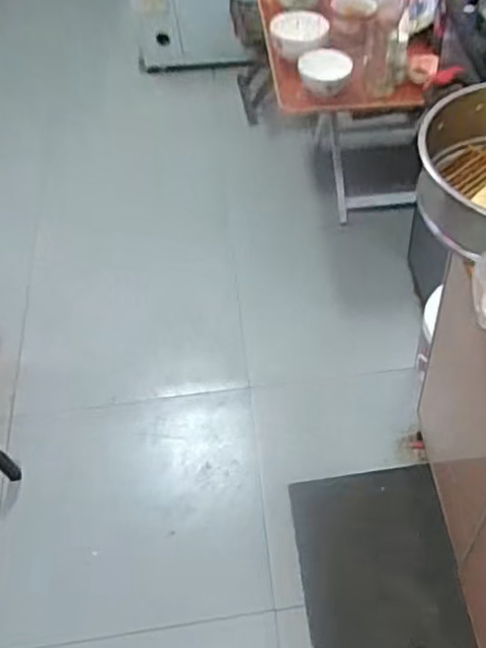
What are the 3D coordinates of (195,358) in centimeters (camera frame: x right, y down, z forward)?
(-11.8, 10.2, 178.2)

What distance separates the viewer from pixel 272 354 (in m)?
1.73

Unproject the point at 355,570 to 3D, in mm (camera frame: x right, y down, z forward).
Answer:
(240, 531, 1308)

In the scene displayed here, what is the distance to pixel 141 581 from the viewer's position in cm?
133.4

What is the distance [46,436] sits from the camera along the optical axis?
1.62 metres

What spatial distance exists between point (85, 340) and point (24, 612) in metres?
0.75

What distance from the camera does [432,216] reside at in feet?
2.96

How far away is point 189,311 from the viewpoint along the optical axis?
1936 mm

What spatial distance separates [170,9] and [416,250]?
4.453 feet

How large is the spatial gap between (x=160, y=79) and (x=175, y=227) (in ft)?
2.48

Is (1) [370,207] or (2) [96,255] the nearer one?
(1) [370,207]

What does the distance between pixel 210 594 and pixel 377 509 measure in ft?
1.34

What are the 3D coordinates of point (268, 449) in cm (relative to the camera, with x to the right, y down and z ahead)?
(6.4, 30.7, 153.4)

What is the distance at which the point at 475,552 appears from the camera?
107.0 cm

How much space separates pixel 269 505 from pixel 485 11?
1.13m

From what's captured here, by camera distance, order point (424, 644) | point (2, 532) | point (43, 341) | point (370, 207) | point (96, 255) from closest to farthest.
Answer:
point (424, 644), point (2, 532), point (43, 341), point (370, 207), point (96, 255)

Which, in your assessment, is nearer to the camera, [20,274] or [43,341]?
[43,341]

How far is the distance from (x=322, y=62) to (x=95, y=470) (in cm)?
110.3

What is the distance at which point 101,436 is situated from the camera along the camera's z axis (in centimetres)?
160.5

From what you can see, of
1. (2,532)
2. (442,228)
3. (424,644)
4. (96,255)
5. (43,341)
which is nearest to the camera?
(442,228)

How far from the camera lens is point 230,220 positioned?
7.576ft

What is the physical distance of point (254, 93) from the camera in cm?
255.3

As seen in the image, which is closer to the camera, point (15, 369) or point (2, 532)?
point (2, 532)
